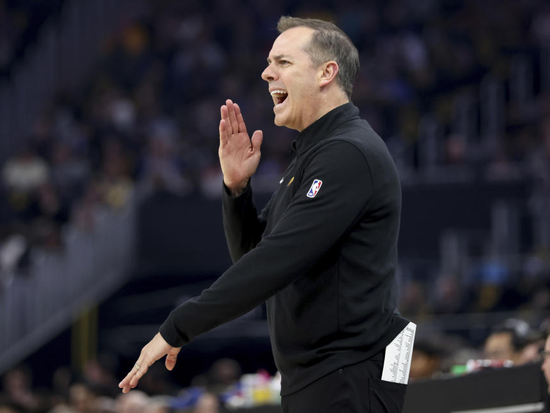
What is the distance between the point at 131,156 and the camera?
29.7 meters

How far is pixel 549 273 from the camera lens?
858 inches

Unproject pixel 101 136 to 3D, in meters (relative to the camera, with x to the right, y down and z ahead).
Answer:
(-2.62, -1.06, 30.48)

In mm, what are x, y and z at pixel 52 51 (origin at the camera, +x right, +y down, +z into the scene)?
(-3734, -2592, 33929)

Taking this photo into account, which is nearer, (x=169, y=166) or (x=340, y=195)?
(x=340, y=195)

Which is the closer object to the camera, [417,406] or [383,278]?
[383,278]

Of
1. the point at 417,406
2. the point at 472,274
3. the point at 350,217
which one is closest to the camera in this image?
the point at 350,217

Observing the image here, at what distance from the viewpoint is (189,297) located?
25773 mm

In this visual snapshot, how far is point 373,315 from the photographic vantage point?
6002 mm

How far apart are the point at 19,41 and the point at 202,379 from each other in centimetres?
1254

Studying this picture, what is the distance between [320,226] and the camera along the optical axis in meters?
5.87

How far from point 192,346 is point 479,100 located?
6515 mm

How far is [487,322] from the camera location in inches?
857

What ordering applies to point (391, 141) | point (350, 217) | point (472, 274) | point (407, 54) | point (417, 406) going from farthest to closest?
point (407, 54), point (391, 141), point (472, 274), point (417, 406), point (350, 217)

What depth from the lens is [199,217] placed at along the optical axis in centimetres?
2693

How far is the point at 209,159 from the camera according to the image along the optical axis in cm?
2987

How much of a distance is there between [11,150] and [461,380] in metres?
23.1

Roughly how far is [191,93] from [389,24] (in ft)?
14.9

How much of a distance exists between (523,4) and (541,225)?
11.1 metres

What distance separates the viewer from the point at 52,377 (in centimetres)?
2639

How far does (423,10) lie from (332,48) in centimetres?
2979

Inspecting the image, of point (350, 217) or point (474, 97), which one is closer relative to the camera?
point (350, 217)

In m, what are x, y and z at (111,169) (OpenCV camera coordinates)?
(-2.35, -0.53, 29.06)
